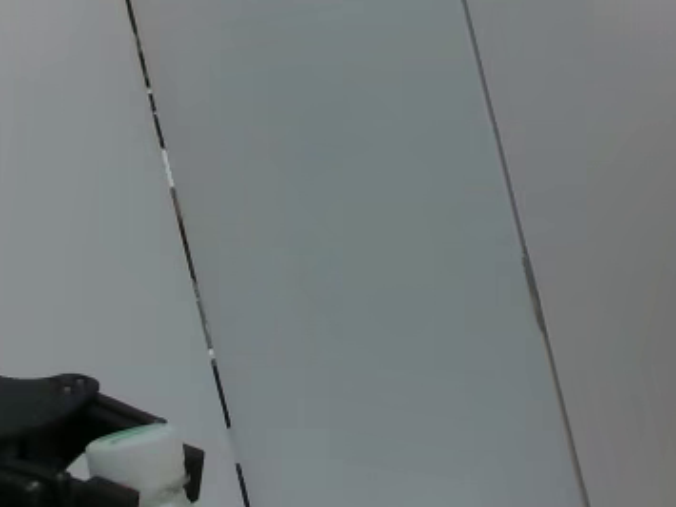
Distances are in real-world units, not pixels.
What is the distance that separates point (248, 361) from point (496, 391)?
0.29 m

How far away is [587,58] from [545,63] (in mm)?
31

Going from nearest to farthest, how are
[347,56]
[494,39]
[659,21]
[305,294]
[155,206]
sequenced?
[659,21] < [494,39] < [347,56] < [305,294] < [155,206]

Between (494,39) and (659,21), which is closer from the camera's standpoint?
(659,21)

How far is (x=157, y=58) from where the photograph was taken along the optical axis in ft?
3.32

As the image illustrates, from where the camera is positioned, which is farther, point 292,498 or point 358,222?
point 292,498

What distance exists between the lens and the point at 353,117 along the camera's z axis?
818mm

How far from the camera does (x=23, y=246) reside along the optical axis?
95.1cm

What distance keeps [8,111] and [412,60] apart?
14.81 inches

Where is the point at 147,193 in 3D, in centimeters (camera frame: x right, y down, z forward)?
(-16.8, -5.3, 101.9)

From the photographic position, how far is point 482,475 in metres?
0.79

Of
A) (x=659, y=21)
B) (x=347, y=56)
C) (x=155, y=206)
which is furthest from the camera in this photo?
(x=155, y=206)

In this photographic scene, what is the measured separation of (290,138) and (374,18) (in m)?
0.14

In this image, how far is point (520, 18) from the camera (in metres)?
0.68

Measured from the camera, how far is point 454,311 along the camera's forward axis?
2.547ft

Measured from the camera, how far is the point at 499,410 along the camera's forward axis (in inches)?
30.01

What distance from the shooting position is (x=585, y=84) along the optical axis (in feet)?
2.14

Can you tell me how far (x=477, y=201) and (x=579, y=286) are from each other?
9.3cm

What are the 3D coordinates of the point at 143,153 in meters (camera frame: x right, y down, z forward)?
(-0.172, -0.089, 1.021)

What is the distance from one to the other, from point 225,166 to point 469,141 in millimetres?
290

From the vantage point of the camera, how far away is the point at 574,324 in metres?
0.70

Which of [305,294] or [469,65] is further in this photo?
[305,294]

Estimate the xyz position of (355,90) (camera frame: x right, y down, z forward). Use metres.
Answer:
(0.012, -0.115, 0.812)
